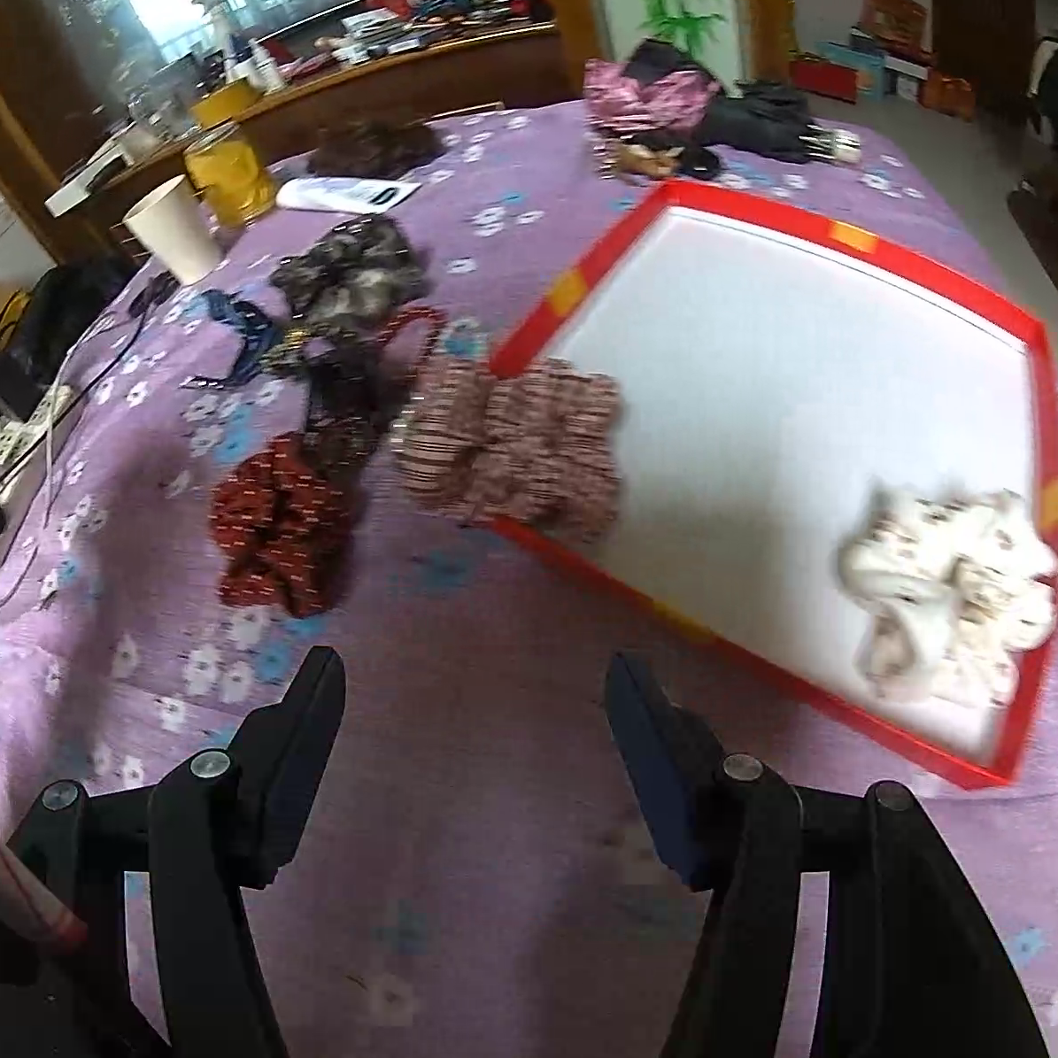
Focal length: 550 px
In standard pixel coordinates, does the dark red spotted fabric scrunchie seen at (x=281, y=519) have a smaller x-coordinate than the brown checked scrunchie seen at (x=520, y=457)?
yes
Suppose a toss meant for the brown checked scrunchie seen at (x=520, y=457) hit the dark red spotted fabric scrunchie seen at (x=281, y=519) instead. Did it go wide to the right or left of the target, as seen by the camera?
left
